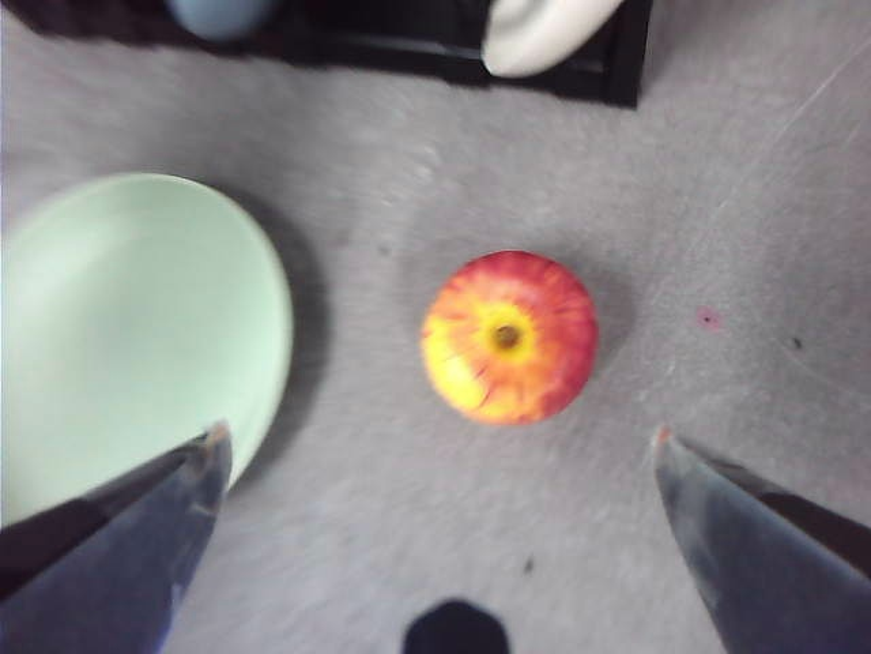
Moving forward 0.12 metres along where it's aimed, does the hand stay short of the plate at 129,334?
A. No
B. Yes
B.
State the lateral offset of the plate at 129,334 with respect to the gripper tips.
A. left: 0.170 metres
B. right: 0.170 metres
A.
How far should the hand move laterally to line up with the apple at 511,337?
A. right: 0.025 metres
B. left: 0.025 metres
A.
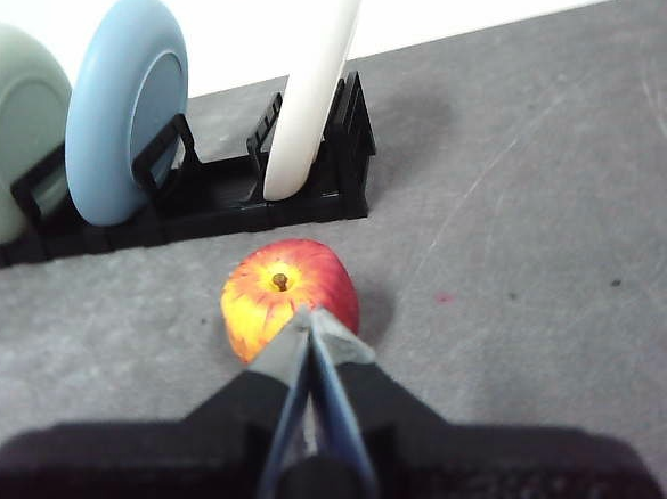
Moving forward 0.2 metres along where it's aimed, does the hand stay short of the apple?
A. No
B. Yes
A.
State the lateral offset of the apple with respect to the gripper tips.
Left: 0.014 metres.
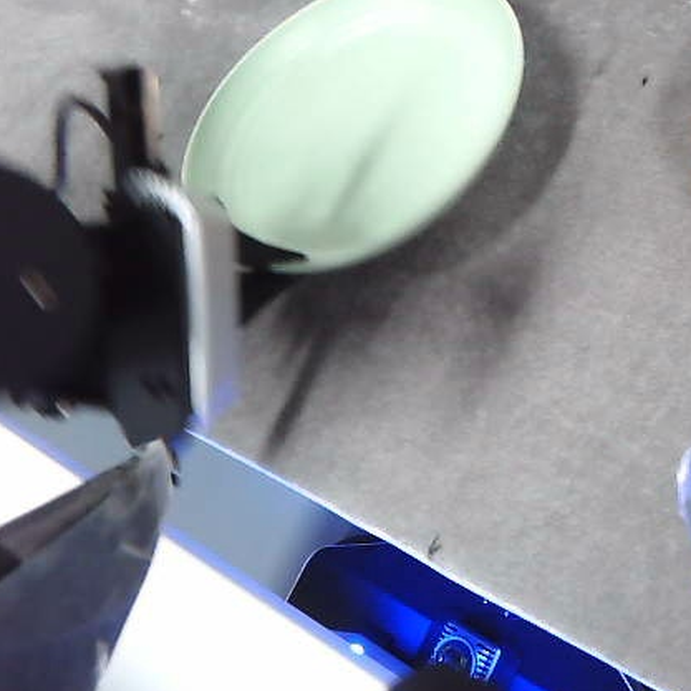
Moving forward 0.5 metres along where it's aimed, does the hand stay short of the plate at 360,105?
A. Yes
B. No
B.
State the lateral offset of the plate at 360,105 with respect to the gripper tips.
A. right: 0.039 metres
B. left: 0.039 metres
B.
